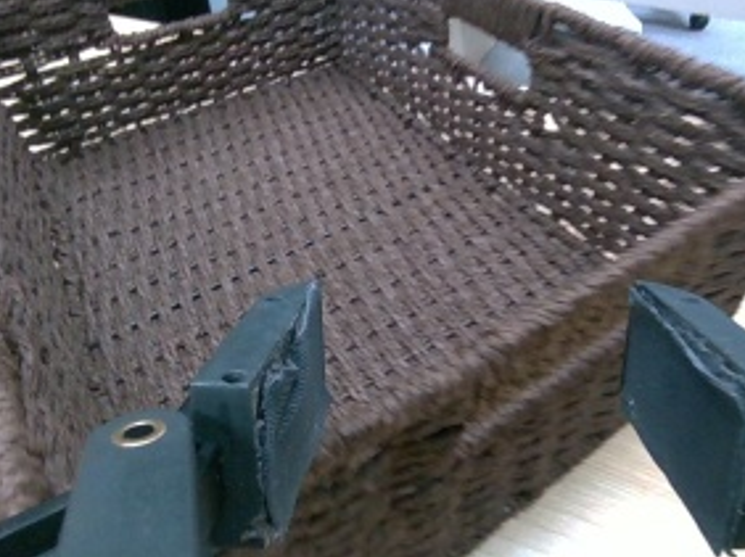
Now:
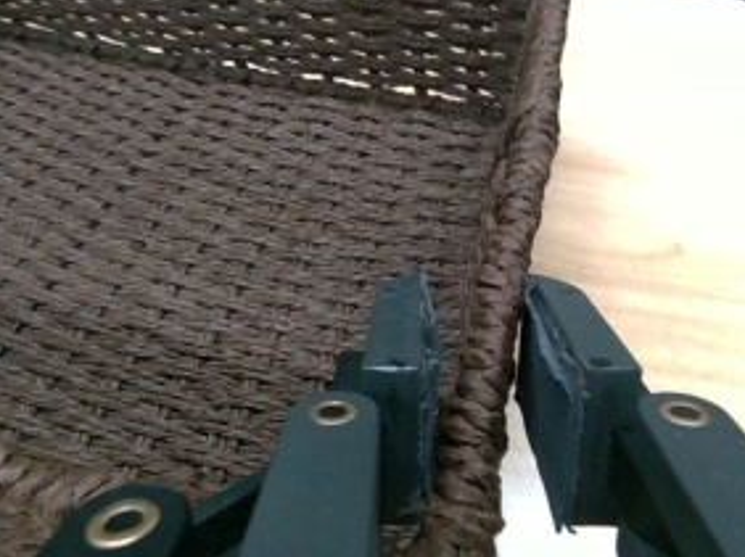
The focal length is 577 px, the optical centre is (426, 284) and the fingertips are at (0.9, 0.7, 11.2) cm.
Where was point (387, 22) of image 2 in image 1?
[614, 193]
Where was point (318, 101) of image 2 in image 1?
[531, 232]
